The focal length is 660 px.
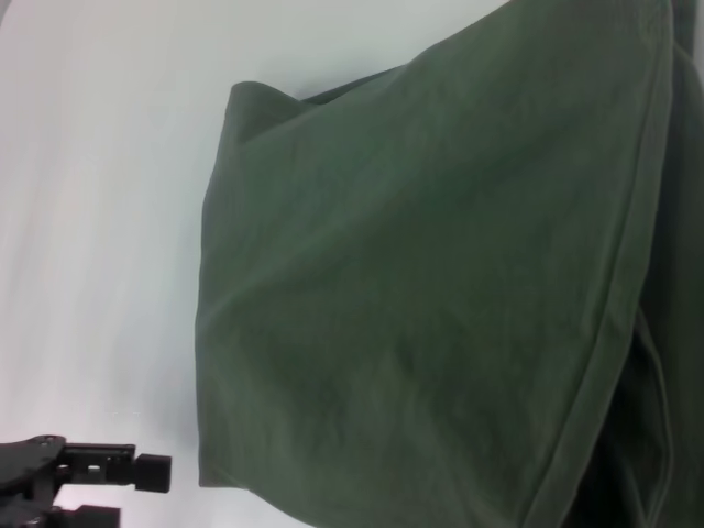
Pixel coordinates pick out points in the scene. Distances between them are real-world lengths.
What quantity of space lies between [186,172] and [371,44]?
0.170 metres

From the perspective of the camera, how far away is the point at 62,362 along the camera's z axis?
0.531 m

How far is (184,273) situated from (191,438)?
11.0 cm

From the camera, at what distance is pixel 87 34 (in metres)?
0.624

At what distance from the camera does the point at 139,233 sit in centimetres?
50.1

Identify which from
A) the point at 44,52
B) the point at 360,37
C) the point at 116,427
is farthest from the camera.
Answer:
the point at 44,52

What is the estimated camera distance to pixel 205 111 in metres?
0.478

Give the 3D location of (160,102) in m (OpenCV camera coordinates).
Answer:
(-0.154, -0.127, 0.519)

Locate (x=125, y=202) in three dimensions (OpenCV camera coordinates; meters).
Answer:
(-0.181, -0.050, 0.521)

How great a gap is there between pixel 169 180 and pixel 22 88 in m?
0.318

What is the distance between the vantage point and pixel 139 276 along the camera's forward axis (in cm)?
48.9

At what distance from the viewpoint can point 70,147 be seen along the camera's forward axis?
0.599m

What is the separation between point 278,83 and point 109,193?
192 millimetres

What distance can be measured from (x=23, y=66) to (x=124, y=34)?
0.646 ft

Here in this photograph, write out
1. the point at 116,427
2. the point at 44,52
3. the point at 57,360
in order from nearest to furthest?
the point at 116,427, the point at 57,360, the point at 44,52

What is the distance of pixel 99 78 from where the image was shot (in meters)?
0.591

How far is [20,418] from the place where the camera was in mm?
554

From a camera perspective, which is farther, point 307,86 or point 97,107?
point 97,107

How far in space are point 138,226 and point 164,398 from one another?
140 mm

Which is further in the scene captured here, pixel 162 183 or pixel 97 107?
pixel 97 107

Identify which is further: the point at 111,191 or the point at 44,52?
the point at 44,52

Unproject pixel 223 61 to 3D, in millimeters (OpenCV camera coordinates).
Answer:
(-96, -146, 477)

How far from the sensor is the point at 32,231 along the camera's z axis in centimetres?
61.3
